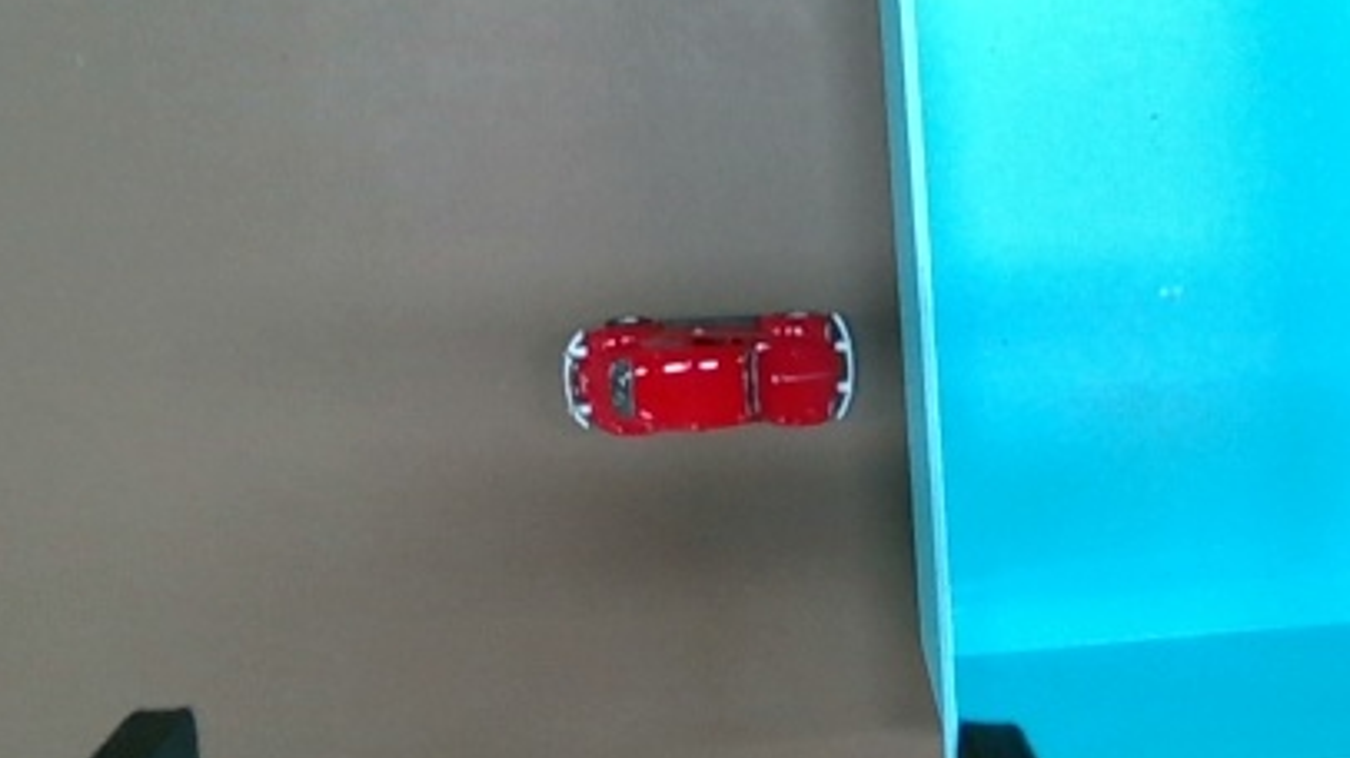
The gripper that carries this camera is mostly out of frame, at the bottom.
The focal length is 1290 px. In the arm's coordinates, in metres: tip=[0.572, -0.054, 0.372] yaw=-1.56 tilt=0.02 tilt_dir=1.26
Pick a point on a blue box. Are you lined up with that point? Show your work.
Blue box: pixel (916, 347)
Going straight down, the gripper lands at: (651, 345)
Error right in the image ≈ 0.098 m
Error up in the image ≈ 0.000 m
Image right, in the arm's axes = (cos(yaw), sin(yaw)) = (cos(-1.56), sin(-1.56)) = (0.011, -1.000)
Image up, in the arm's axes = (-sin(yaw), cos(yaw)) = (1.000, 0.011)
Move = error right * image right + error up * image up = 0.098 * (0.011, -1.000) + 0.000 * (1.000, 0.011) = (0.001, -0.098) m
Target = tip + move = (0.572, -0.054) + (0.001, -0.098) = (0.573, -0.152) m
Distance to move = sqrt(0.001^2 + (-0.098)^2) = 0.098 m
Lined up (within 0.02 m)? 0.098 >= 0.02, so no
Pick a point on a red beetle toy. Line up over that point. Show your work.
Red beetle toy: pixel (706, 374)
Going straight down, the gripper lands at: (651, 345)
Error right in the image ≈ 0.021 m
Error up in the image ≈ -0.010 m
Image right, in the arm's axes = (cos(yaw), sin(yaw)) = (cos(-1.56), sin(-1.56)) = (0.011, -1.000)
Image up, in the arm's axes = (-sin(yaw), cos(yaw)) = (1.000, 0.011)
Move = error right * image right + error up * image up = 0.021 * (0.011, -1.000) + (-0.010) * (1.000, 0.011) = (-0.010, -0.021) m
Target = tip + move = (0.572, -0.054) + (-0.010, -0.021) = (0.562, -0.075) m
Distance to move = sqrt((-0.010)^2 + (-0.021)^2) = 0.023 m
Lined up already (within 0.02 m)? 0.023 >= 0.02, so no
